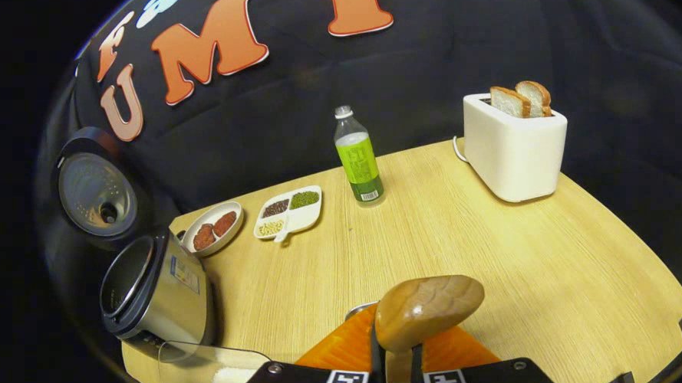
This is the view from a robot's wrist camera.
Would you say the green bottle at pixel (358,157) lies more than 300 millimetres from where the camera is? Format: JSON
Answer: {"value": true}
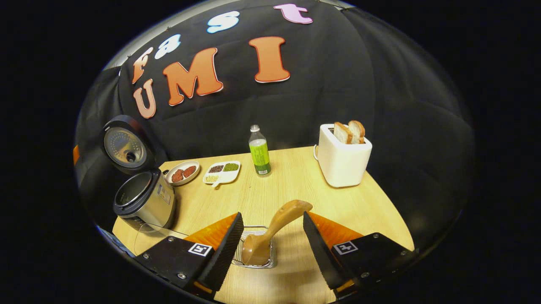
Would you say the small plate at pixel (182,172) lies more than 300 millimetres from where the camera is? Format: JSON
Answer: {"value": true}
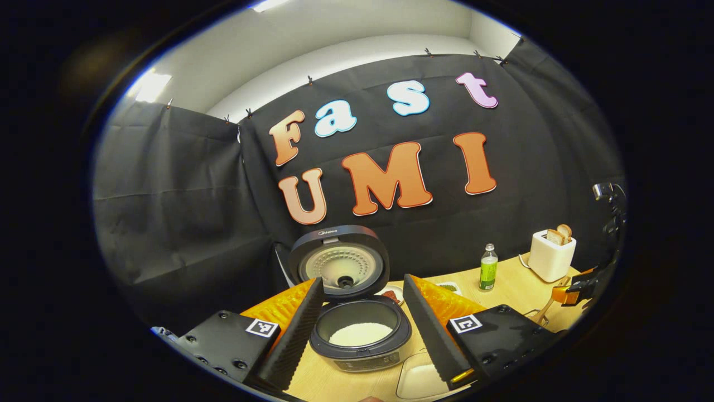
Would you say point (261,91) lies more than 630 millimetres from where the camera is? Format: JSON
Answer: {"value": true}
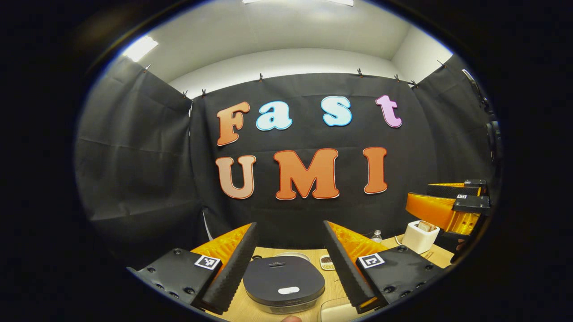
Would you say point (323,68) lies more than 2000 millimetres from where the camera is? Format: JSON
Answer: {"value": false}
